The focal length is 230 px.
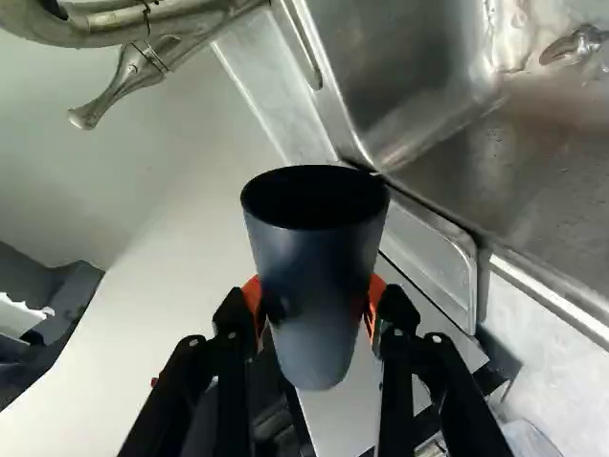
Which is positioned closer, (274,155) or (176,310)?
(274,155)

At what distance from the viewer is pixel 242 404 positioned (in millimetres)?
91

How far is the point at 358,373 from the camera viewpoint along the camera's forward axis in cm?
37.5

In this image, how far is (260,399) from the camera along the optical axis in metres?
0.457

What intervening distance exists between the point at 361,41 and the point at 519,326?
0.385 meters

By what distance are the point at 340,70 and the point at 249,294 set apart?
28.9cm

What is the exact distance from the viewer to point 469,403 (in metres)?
0.085

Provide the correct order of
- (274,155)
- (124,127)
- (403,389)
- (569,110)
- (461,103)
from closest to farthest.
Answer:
(403,389), (569,110), (461,103), (124,127), (274,155)

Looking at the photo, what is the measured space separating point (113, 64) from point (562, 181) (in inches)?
22.07

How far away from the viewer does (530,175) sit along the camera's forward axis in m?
0.216

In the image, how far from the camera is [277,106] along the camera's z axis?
40.7 centimetres

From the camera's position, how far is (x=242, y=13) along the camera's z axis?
267mm

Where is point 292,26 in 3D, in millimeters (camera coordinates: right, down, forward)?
(-14, -235, 272)

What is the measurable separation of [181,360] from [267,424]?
1.640ft

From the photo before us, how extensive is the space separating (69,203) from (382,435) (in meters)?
0.545

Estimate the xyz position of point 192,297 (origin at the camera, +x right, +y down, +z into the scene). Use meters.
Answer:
(-0.278, 0.172, 0.575)

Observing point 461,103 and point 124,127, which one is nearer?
point 461,103

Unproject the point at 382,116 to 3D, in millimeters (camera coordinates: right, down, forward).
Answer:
(112, -160, 329)

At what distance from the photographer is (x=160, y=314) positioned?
1.869 feet

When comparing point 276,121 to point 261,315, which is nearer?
point 261,315

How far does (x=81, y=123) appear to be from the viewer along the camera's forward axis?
0.231 metres

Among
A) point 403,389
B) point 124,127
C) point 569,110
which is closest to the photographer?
point 403,389

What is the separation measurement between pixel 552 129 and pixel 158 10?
40.5cm
